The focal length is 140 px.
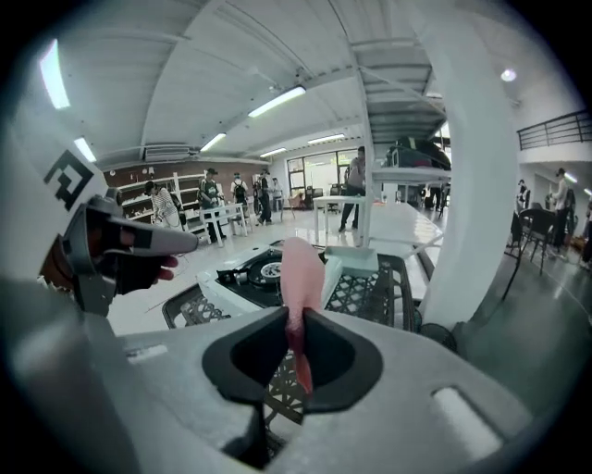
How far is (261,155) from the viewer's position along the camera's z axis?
16.143 feet

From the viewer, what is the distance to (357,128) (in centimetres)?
351.7

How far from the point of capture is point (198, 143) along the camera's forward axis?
3.147 metres

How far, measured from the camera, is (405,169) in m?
0.604

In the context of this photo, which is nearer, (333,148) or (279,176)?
(333,148)

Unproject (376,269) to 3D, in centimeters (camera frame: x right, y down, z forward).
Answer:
(22.5, 9.7, 37.2)

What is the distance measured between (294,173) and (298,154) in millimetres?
770

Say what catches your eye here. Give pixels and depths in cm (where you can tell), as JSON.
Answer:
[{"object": "pale teal tray", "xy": [351, 261], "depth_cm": 51.2}, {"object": "stove", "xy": [247, 273], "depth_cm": 32.0}, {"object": "cloth", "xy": [301, 277]}]

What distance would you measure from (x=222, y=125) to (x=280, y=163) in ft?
9.016

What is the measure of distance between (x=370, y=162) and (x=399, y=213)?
1.065 m

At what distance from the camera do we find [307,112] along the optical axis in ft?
9.076

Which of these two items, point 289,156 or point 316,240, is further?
point 289,156

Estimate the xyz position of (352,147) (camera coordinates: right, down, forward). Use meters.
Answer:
(1.972, -3.272, 4.425)

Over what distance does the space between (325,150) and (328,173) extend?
89.4cm

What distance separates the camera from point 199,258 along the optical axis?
2259 mm

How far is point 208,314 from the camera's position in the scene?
1.022ft

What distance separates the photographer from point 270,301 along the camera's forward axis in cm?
24.3
